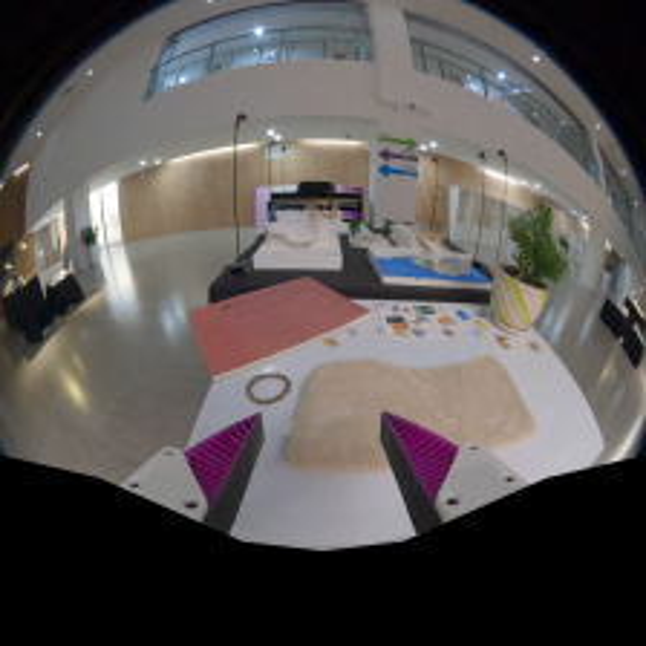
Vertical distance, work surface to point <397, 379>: 2.9 cm.
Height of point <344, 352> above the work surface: 0.0 cm.
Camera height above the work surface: 29.8 cm.
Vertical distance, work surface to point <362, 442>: 2.1 cm.
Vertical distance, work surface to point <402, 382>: 2.9 cm.
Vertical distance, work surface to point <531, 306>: 10.7 cm.
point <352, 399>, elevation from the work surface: 2.2 cm.
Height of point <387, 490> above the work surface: 0.0 cm.
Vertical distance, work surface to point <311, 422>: 2.1 cm.
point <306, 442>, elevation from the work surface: 2.1 cm.
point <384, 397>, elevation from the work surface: 2.4 cm.
